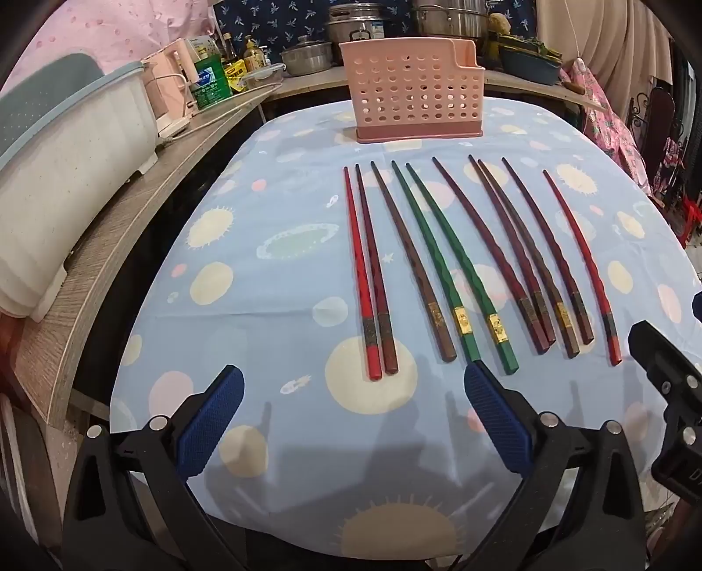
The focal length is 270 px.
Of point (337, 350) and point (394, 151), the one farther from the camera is point (394, 151).
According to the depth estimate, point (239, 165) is thirty-six centimetres from the camera.
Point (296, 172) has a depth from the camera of thirty-one centimetres.
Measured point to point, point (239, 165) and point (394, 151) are twenty-three centimetres apart.
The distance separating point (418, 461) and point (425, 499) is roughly two centimetres.
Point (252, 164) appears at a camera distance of thirty-five centimetres.
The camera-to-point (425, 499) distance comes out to ten centimetres.
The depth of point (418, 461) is twelve centimetres.
